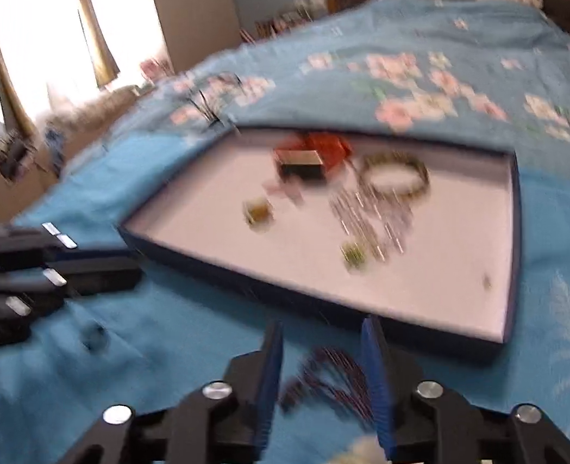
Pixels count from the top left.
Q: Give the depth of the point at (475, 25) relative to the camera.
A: Looks like 1.158 m.
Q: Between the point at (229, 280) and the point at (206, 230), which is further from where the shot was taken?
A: Farther: the point at (206, 230)
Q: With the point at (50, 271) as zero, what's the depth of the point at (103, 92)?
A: Around 1.835 m deeper.
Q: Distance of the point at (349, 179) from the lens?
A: Around 0.287 m.
